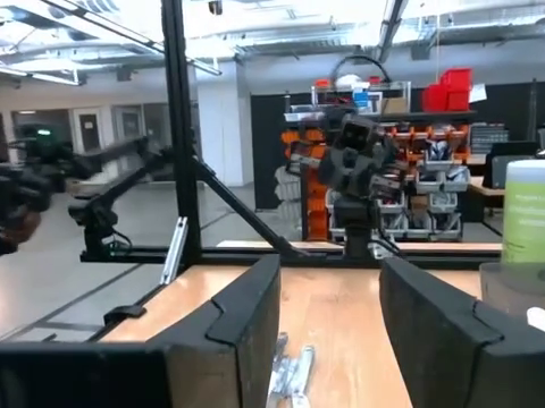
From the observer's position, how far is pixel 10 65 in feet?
17.591

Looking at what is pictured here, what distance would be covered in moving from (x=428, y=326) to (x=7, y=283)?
3920 mm

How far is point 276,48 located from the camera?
5.079 meters

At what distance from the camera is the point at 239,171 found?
529.7 centimetres

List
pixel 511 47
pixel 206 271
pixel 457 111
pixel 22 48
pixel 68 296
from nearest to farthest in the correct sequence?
pixel 206 271
pixel 457 111
pixel 68 296
pixel 511 47
pixel 22 48

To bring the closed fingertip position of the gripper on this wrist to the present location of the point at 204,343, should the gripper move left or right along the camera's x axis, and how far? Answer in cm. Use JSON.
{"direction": "left", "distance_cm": 2.7}

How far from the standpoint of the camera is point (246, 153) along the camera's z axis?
5.263 m

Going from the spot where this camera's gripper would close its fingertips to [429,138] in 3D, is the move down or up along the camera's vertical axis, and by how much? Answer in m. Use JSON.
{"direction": "up", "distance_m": 0.406}

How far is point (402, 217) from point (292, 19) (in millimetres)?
3426

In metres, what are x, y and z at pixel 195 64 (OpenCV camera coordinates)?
(-1.078, -1.987, 5.298)

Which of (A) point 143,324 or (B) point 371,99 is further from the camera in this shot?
(B) point 371,99

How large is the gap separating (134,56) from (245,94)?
178.1cm

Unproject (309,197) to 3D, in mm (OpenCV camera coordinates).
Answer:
(281, -46, 2767)

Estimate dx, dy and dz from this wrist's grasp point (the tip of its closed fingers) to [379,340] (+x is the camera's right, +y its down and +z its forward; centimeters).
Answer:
(12.5, 16.1, 36.9)

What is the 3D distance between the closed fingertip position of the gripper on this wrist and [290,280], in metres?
0.602

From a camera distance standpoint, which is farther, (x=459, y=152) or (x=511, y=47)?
(x=511, y=47)

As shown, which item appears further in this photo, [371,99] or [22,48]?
[22,48]

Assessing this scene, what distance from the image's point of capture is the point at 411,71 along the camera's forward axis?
4.799 m

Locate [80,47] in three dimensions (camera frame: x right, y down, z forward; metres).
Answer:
(-2.706, -2.218, 5.338)

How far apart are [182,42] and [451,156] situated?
184.5 centimetres

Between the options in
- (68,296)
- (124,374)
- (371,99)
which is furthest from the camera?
(68,296)

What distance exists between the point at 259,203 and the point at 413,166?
2.339m

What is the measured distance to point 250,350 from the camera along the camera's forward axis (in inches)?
2.62

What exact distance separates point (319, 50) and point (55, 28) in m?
3.511

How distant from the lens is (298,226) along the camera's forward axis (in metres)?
2.904

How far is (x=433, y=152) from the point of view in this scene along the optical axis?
2132mm

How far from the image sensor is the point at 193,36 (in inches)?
197.42
